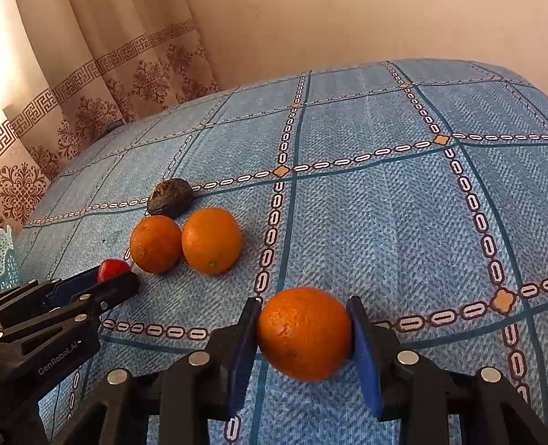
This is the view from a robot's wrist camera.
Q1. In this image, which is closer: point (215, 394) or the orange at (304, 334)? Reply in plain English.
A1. Looks like point (215, 394).

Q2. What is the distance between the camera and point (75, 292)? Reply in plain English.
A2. I'd estimate 16.1 cm.

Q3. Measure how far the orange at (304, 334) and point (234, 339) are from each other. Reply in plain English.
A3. I get 2.4 cm.

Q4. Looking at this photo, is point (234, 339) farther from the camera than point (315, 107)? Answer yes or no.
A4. No

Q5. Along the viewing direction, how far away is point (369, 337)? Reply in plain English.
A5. Roughly 8.2 cm from the viewpoint.

